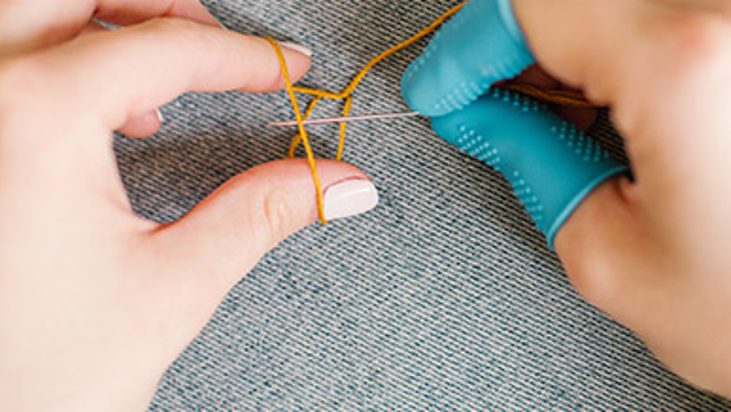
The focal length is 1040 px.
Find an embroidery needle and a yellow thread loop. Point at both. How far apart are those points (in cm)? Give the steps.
Embroidery needle: at (346, 120), depth ~ 22.2 cm
Yellow thread loop: at (301, 127), depth ~ 22.4 cm
Offset across the image ~ 1.0 cm
Depth offset = 22.4 - 22.2 = 0.2 cm
Straight-line distance = sqrt(offset across the image**2 + depth offset**2) = sqrt(1.0**2 + 0.2**2) = 1.0 cm
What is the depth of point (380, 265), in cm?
22.6
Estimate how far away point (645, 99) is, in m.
0.177
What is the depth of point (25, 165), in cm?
18.4
